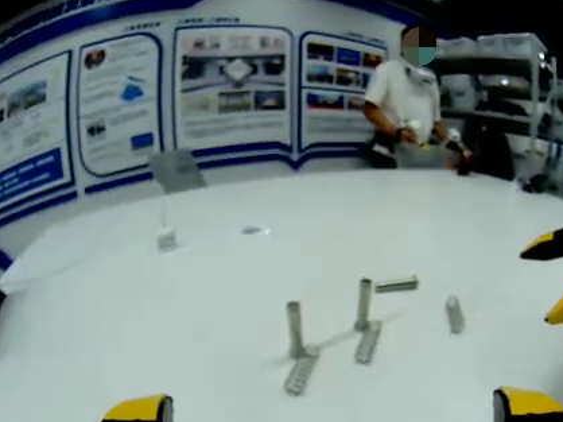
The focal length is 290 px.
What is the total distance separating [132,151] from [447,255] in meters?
2.157

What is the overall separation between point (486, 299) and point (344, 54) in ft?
8.539

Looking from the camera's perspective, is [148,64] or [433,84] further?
[148,64]

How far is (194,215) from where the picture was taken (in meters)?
0.742

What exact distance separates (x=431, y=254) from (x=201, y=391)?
0.412 meters

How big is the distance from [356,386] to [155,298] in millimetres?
288

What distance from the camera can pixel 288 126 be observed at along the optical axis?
2.373 m

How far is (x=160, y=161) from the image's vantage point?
1.400m

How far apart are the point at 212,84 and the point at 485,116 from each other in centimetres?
225.1

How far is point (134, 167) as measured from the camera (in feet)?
6.528

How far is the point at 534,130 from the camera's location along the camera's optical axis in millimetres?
1444

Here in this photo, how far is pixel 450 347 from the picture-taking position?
0.738 ft

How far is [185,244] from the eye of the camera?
1.769 feet

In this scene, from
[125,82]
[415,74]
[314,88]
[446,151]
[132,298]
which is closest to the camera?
[132,298]

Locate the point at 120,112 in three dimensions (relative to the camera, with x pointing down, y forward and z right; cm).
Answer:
(-78.2, 182.5, -122.3)

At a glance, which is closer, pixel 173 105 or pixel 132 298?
pixel 132 298

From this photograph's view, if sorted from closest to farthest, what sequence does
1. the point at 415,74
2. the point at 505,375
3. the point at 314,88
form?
the point at 505,375 < the point at 415,74 < the point at 314,88

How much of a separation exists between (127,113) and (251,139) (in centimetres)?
103.2

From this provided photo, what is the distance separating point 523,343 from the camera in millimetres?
202

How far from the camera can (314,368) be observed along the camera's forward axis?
0.741 ft

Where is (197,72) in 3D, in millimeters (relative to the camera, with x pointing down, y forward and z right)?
(-1083, 1961, -673)

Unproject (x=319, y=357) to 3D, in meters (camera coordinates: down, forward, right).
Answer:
(0.136, 0.238, 0.033)

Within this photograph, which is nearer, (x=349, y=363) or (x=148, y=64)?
(x=349, y=363)
